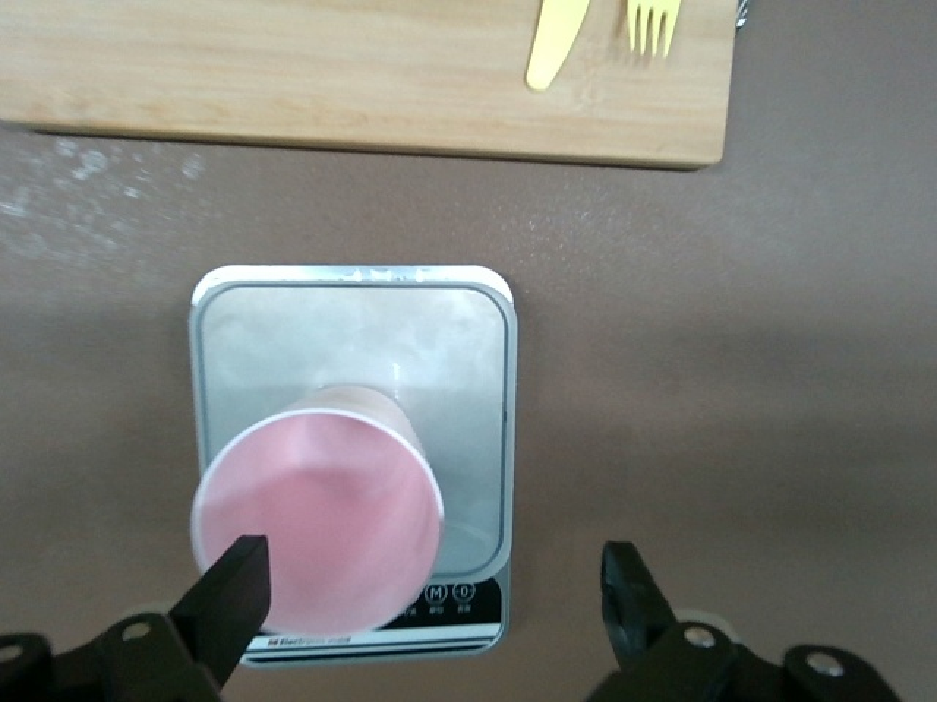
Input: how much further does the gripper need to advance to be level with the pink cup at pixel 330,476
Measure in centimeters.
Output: 8.8
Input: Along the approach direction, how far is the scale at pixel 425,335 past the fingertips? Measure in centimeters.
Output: 9.1
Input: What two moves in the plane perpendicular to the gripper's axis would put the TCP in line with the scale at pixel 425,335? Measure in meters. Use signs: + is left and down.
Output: 0.011, -0.064
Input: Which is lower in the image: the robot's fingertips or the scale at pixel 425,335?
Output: the robot's fingertips
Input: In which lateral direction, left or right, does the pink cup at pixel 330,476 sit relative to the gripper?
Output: left
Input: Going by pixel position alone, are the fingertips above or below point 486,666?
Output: above
